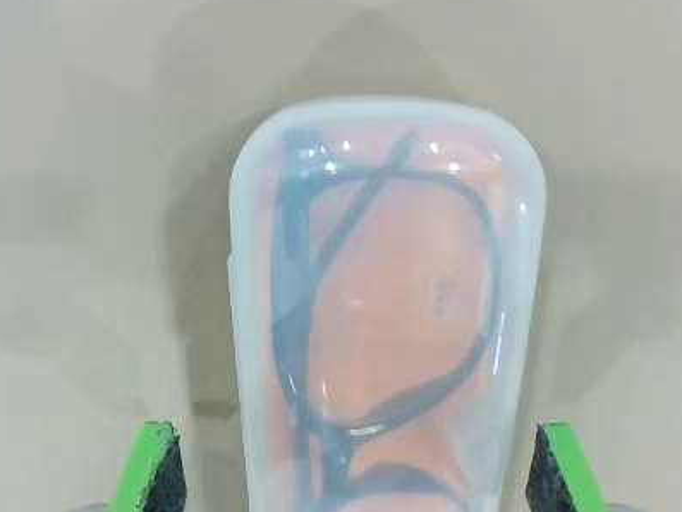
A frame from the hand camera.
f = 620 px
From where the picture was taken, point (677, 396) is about 16.0 cm away.
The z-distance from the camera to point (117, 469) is 16.3 cm.
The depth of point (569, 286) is 14.8 cm.
